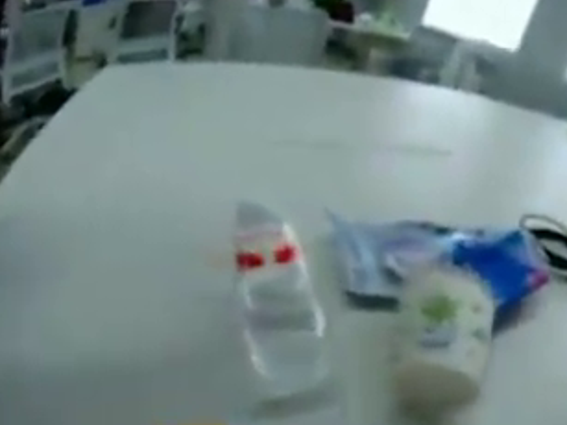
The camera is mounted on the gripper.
* **the white bottle at (446, 333) depth from viewpoint:** 212 mm
* **camera range to the big white table at (181, 183):** 456 mm
* **the point at (372, 387) range from camera:** 240 mm
* **range the white bottle at (446, 333) to the big white table at (181, 183):** 345 mm
* **how much farther the point at (196, 241) is than the point at (298, 339):** 122 mm
